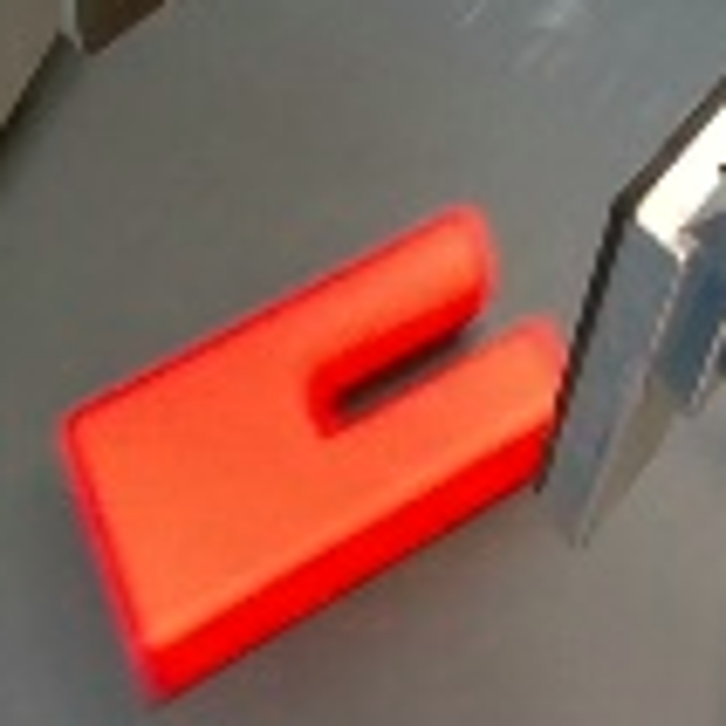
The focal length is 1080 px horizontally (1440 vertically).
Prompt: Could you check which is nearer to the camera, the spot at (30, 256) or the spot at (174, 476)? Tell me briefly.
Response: The spot at (174, 476) is in front.

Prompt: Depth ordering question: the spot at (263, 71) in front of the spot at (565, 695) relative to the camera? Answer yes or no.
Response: No

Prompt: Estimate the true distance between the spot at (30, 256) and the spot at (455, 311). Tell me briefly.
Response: Estimated: 4.3 in.

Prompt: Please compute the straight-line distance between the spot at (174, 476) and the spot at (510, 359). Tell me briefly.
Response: Estimated: 3.0 in.

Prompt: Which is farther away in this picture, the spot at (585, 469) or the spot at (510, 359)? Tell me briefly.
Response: Looks like the spot at (510, 359).

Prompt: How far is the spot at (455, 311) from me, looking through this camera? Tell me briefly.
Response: The camera is 10.0 in from the spot at (455, 311).

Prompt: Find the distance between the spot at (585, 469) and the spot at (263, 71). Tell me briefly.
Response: That's roughly 7.7 in.

